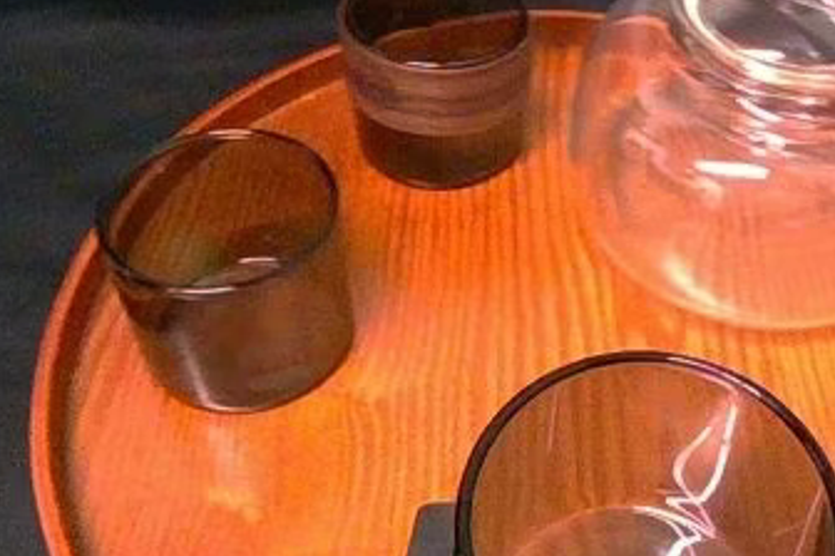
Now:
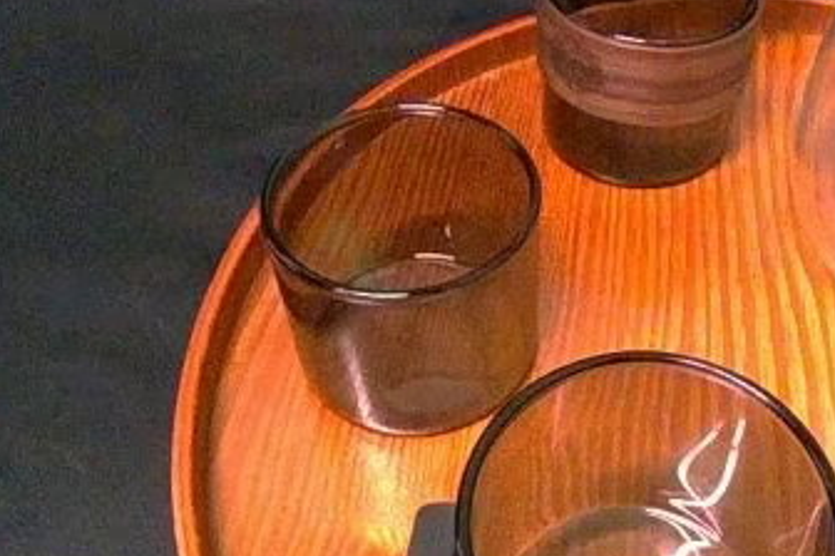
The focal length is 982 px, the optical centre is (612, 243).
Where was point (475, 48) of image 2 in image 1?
[290, 75]
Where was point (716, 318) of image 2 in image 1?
[509, 296]
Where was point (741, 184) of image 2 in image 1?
[527, 181]
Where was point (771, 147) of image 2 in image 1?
[549, 147]
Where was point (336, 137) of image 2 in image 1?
[166, 161]
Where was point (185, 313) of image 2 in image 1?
[34, 326]
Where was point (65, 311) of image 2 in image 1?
out of view
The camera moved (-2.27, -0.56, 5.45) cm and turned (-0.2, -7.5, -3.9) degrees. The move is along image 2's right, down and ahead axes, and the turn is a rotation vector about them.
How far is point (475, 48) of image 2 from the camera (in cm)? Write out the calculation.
Match in image 1: (290, 75)
Lens distortion: small
Without the rotation = (290, 75) rotated by (0.2, 7.5, 3.9) degrees = (439, 60)
Parallax in x = 439 − 475 = -36 px
Pixels from centre = 439 − 612 = -173 px
Depth = (focal length × move right − pixels from centre × move ahead) / parallax = (982 × (-2.27) − (-173) × 5.45) / (-36) = (-2229.14 − (-942.85)) / (-36) = -1286.29 / (-36) = 35.7 cm
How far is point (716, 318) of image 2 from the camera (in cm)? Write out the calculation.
Match in image 1: (509, 296)
Lens distortion: small
Without the rotation = (509, 296) rotated by (0.2, 7.5, 3.9) degrees = (635, 290)
Parallax in x = 635 − 716 = -81 px
Pixels from centre = 635 − 612 = 23 px
Depth = (focal length × move right − pixels from centre × move ahead) / parallax = (982 × (-2.27) − 23 × 5.45) / (-81) = (-2229.14 − 125.35) / (-81) = -2354.49 / (-81) = 29.1 cm
